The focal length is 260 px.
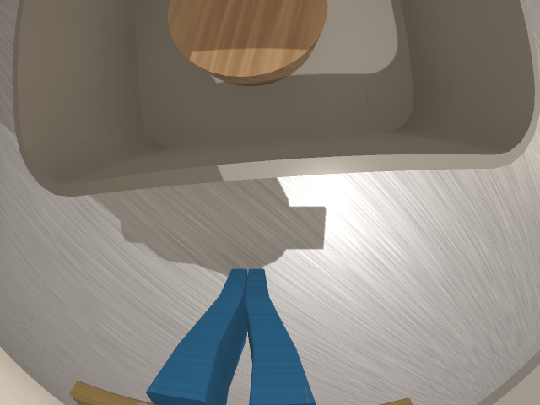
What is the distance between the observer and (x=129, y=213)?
118 mm

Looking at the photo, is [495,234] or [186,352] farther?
[495,234]

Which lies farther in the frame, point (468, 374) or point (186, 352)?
point (468, 374)

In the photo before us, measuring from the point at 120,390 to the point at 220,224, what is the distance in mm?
232

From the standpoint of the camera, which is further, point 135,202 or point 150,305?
point 150,305

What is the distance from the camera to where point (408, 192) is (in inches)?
4.30

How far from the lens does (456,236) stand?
0.115m

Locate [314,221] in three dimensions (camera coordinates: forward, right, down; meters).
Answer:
(0.115, 0.020, 0.009)

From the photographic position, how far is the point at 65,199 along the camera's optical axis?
118mm

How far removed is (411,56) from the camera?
0.086 m

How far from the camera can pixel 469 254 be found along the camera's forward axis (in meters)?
0.118

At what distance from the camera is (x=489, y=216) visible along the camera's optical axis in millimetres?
111

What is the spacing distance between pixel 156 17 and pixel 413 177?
138mm

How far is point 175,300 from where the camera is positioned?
0.134m

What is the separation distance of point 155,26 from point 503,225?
8.52 inches

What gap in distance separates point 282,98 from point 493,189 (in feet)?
0.411

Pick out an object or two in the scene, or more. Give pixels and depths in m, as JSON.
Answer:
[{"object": "cylinder", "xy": [247, 36], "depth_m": 0.070}]

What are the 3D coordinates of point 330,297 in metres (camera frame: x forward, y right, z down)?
(0.128, 0.032, 0.051)
